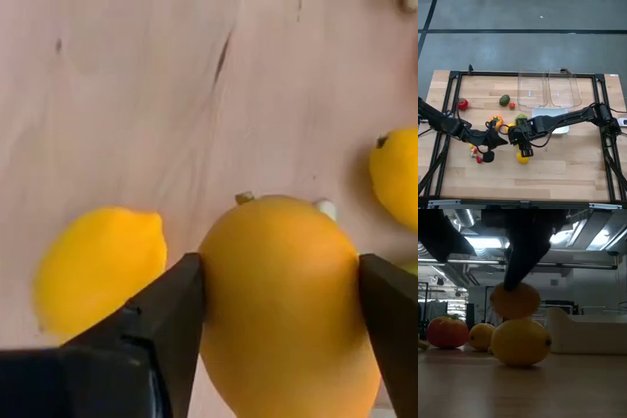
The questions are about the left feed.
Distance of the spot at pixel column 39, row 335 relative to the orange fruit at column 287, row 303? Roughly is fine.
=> about 16 centimeters
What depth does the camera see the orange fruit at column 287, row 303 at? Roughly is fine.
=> about 9 centimeters
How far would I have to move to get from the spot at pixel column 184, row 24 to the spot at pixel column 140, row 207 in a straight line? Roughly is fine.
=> about 10 centimeters
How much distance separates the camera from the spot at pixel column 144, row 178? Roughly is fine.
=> about 21 centimeters
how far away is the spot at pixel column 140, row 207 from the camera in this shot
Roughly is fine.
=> about 21 centimeters
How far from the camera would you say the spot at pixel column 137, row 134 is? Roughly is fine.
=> about 21 centimeters
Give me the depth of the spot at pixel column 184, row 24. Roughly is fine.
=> about 21 centimeters
